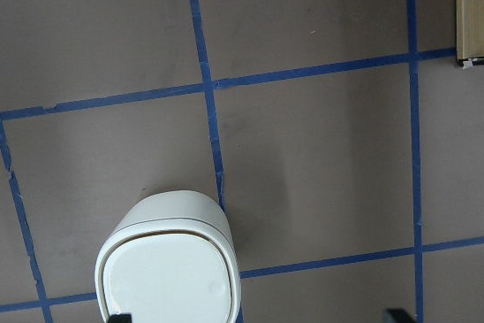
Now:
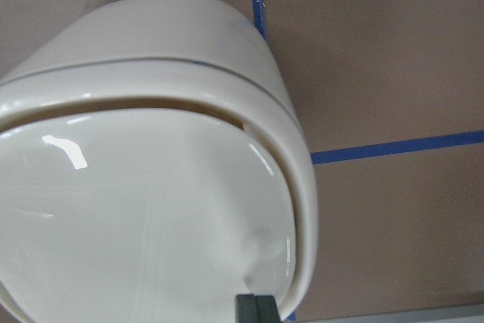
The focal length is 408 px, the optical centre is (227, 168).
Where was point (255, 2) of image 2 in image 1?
[219, 194]
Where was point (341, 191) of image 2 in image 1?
[271, 294]
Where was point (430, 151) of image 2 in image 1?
[316, 269]
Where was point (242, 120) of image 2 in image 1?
[208, 238]
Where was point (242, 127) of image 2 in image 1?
[208, 240]
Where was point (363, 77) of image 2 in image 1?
[274, 229]
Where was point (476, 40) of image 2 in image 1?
[325, 211]
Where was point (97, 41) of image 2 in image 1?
[156, 212]
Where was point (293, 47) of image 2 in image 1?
[238, 214]
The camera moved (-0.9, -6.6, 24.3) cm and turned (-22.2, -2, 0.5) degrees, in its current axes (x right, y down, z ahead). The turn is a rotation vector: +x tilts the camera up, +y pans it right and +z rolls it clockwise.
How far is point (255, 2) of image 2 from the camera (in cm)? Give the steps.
Match in image 1: (219, 194)
Lens distortion: small
Without the rotation = (219, 194) rotated by (22.2, 2, -0.5) degrees = (233, 31)
Shift in y = 31 - 2 = 29 px
Pixels from centre = 31 - 168 = -137 px
Depth = (focal length × move down - pixels from centre × move ahead) / shift = (408 × (-6.6) - (-137) × 24.3) / 29 = (-2692.8 - (-3329.1)) / 29 = 636.3 / 29 = 21.9 cm
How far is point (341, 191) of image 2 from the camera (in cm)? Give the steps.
Match in image 1: (271, 294)
Lens distortion: small
Without the rotation = (271, 294) rotated by (22.2, 2, -0.5) degrees = (284, 132)
Shift in y = 132 - 191 = -59 px
Pixels from centre = 132 - 168 = -36 px
Depth = (focal length × move down - pixels from centre × move ahead) / shift = (408 × (-6.6) - (-36) × 24.3) / (-59) = (-2692.8 - (-874.8)) / (-59) = -1818 / (-59) = 30.8 cm
